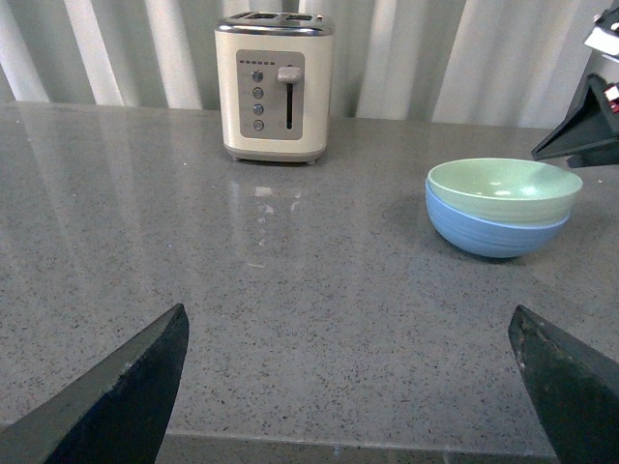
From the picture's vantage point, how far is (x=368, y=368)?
0.870 ft

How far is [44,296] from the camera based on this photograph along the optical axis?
313 millimetres

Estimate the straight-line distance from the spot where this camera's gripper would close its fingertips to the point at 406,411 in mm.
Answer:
171

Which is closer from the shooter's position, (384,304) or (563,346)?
(563,346)

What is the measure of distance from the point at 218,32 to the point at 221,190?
0.629ft

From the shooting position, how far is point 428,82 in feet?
2.515

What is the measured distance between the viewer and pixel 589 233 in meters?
0.433

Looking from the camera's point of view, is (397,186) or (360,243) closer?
(360,243)

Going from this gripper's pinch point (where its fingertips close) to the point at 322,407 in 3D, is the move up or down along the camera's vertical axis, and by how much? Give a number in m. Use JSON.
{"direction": "down", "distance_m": 0.084}

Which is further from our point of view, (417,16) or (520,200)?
(417,16)

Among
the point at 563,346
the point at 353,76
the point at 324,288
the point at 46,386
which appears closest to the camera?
the point at 563,346

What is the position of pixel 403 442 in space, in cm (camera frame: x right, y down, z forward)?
(5.5, 11.9, 22.3)

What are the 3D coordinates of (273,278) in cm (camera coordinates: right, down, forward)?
(-3.2, 3.7, 34.4)

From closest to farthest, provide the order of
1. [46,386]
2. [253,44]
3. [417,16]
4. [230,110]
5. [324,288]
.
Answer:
[46,386] → [324,288] → [253,44] → [230,110] → [417,16]

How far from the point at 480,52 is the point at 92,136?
0.711 meters

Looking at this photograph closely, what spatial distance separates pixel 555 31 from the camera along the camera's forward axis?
0.700m

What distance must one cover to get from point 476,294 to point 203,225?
0.278 meters

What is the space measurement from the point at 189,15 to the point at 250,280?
601 millimetres

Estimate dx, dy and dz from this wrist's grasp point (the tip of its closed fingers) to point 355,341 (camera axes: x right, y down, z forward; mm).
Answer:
(25, 55, 183)

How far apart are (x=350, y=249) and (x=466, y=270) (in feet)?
0.365

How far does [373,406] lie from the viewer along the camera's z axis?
242 mm

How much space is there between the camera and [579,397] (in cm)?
7.8

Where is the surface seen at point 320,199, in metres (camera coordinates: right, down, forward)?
(0.014, -0.047, 0.478)

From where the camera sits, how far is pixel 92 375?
0.237ft

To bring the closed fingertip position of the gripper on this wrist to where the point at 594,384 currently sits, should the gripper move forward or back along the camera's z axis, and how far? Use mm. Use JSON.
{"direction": "back", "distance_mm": 28}

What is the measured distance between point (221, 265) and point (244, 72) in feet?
0.856

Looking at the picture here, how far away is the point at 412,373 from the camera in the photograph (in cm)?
26.3
